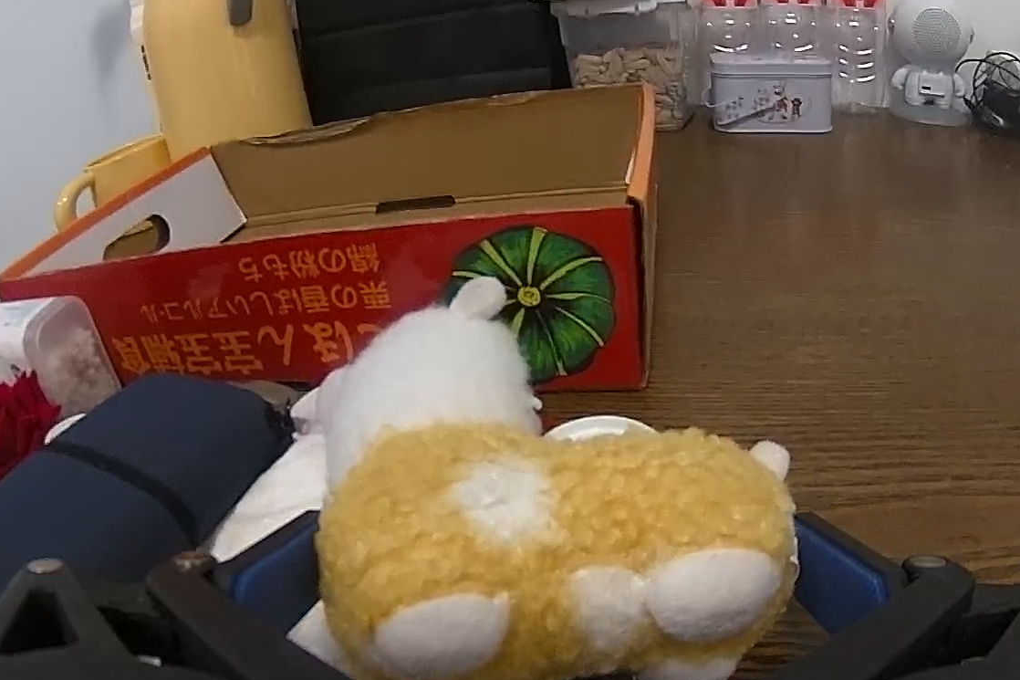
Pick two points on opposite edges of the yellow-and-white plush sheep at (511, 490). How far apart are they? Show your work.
Actual size ≈ 9.4 cm
Edge pixels: (326, 497), (785, 480)
Size in the image = √((785 - 326)² + (497 - 480)²) = 459 px
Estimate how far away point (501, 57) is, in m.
0.567
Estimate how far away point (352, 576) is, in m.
0.116
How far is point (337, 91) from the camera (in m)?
0.616
